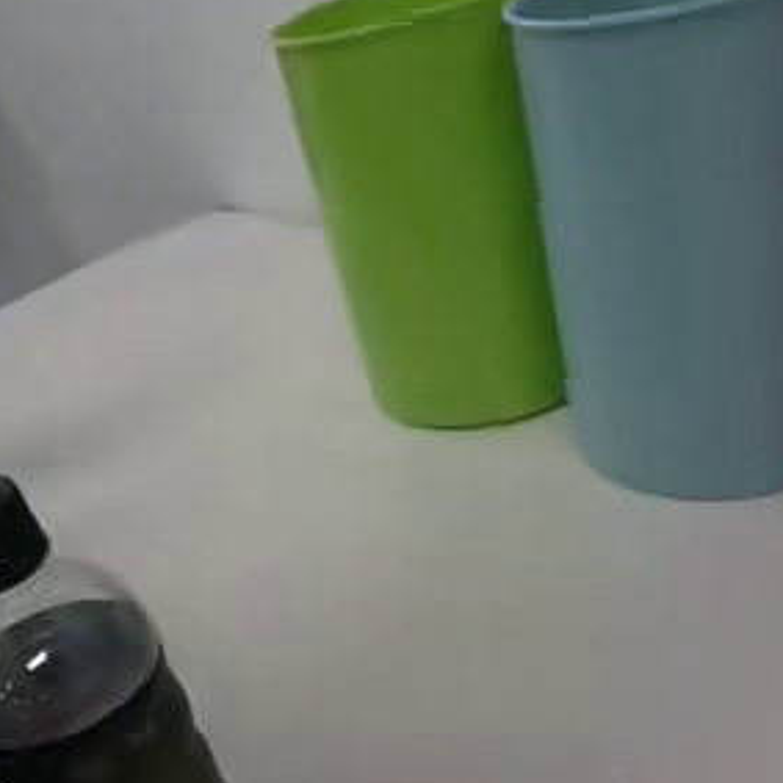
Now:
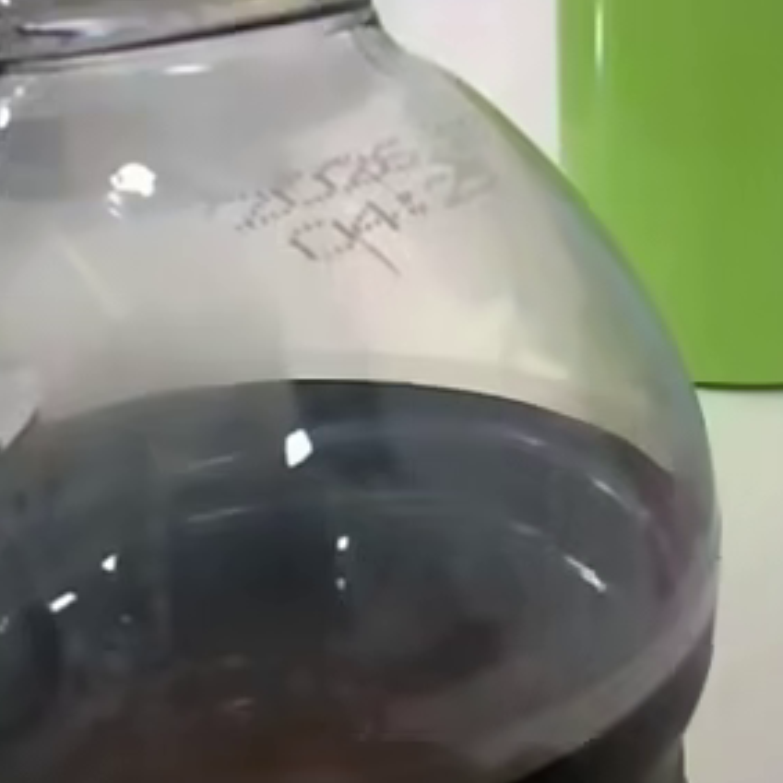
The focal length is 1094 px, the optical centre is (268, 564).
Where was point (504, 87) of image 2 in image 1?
hidden
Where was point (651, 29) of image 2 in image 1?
[358, 228]
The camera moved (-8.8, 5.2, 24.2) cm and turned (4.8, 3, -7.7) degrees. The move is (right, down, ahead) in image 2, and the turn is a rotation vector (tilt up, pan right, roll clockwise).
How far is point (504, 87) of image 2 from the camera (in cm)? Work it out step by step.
Same point in image 1: hidden, so can't triangulate
Estimated depth ~ 69.1 cm
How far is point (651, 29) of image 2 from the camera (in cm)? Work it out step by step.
Same point in image 1: (358, 228)
Lens distortion: too large to triangulate
Estimated depth ~ 35.4 cm
